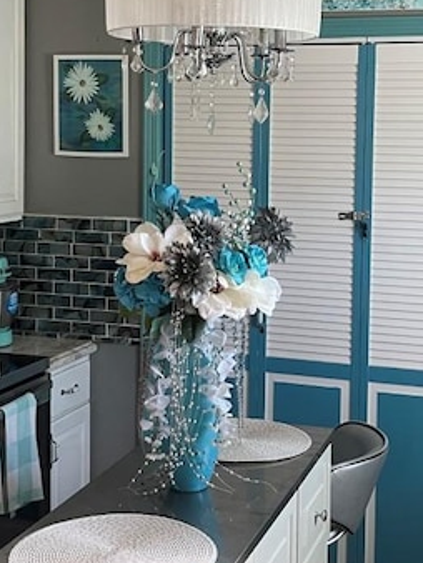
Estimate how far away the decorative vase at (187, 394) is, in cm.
211.5
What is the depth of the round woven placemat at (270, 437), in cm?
248.0
